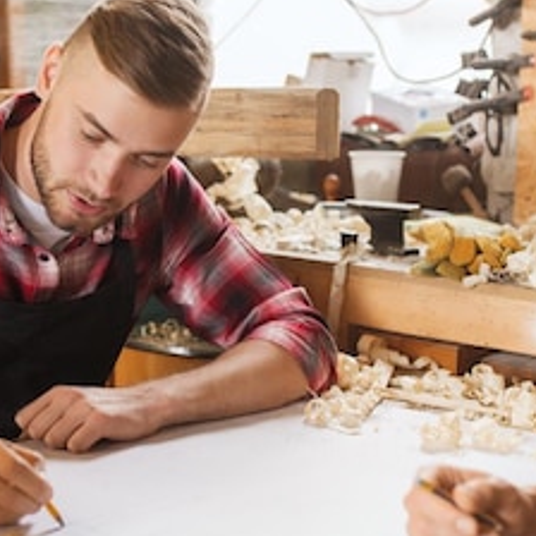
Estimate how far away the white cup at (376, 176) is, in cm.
276.8
